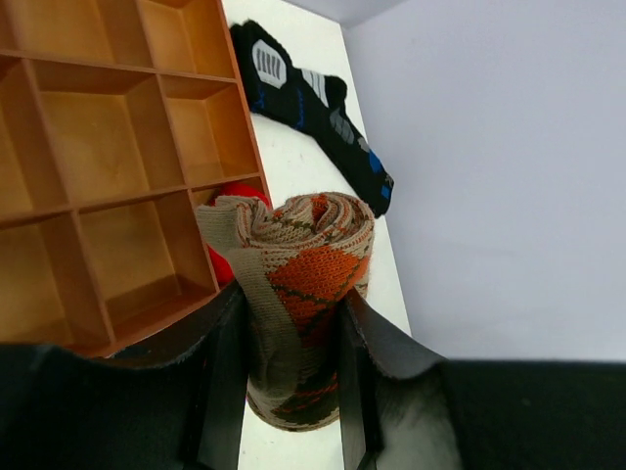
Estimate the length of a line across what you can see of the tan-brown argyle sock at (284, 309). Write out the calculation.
Physical size ≈ 8.0 cm
Edge pixels: (283, 429), (285, 202)
Size in pixels = √((285 - 283)² + (429 - 202)²) = 227 px
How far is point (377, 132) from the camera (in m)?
0.69
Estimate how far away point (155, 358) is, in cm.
6.8
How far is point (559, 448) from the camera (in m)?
0.03
